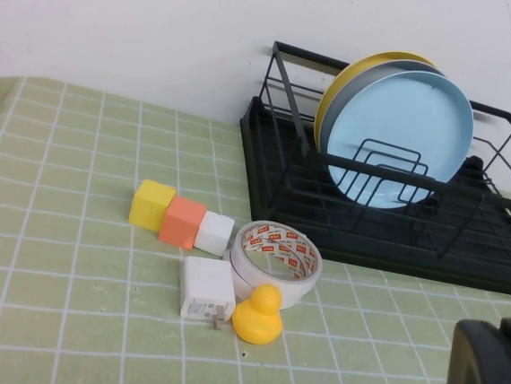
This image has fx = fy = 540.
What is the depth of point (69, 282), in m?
0.471
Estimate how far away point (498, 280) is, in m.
0.694
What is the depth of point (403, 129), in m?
0.693
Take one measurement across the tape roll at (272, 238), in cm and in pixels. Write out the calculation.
Physical span ≈ 8.8 cm
Opposite edges: (233, 243), (310, 289)
Apparent span = √((310 - 233)² + (289 - 243)²) = 90 px
